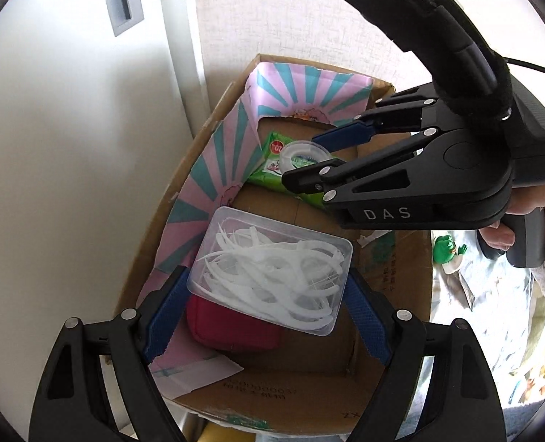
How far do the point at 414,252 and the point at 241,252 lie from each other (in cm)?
11.2

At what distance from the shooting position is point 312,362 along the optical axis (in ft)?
0.582

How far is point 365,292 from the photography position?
0.294 ft

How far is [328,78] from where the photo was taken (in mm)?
219

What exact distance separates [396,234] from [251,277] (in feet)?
0.387

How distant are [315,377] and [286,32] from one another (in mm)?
350

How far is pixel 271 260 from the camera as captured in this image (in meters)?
0.111

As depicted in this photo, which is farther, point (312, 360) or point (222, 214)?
point (312, 360)

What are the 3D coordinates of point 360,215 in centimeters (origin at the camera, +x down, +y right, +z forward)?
(-0.2, 3.9, 9.4)

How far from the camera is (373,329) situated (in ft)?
0.245

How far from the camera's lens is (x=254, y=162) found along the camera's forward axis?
0.227m

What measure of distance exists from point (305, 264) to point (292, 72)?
0.735 ft

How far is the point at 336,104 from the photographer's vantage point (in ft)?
0.804

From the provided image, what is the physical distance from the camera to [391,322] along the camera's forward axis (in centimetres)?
7.0

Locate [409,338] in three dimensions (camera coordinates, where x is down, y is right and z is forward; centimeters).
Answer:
(4.1, 4.8, 6.0)

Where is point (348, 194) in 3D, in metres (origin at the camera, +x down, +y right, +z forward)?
(-0.011, 0.033, 0.094)

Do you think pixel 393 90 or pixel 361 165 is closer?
pixel 361 165

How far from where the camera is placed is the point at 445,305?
206 mm

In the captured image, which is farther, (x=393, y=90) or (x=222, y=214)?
(x=393, y=90)

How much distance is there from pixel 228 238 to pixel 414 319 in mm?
97

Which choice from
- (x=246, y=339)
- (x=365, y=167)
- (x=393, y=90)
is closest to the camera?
(x=365, y=167)

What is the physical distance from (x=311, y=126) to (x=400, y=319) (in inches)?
10.81

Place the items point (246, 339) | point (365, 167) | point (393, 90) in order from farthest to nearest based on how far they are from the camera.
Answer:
1. point (393, 90)
2. point (246, 339)
3. point (365, 167)
